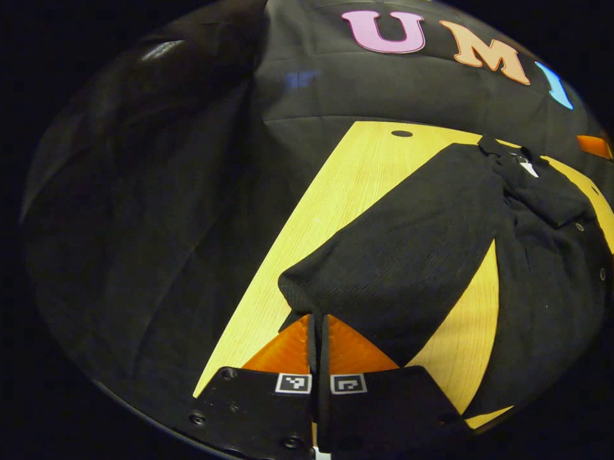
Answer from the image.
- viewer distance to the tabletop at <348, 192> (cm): 25.9
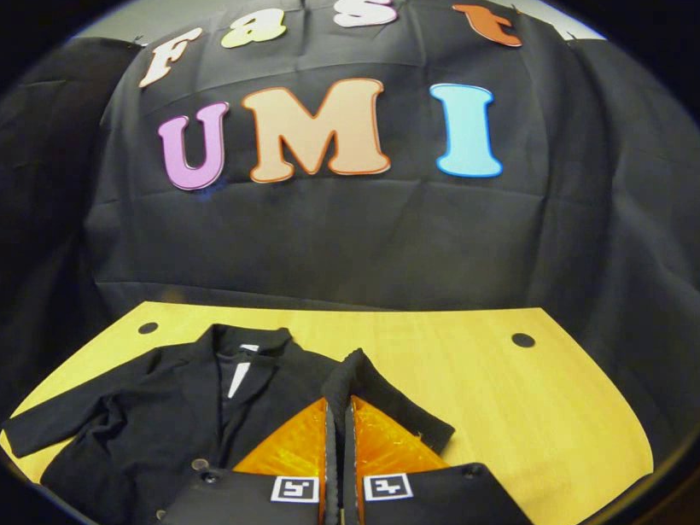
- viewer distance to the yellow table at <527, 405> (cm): 30.1
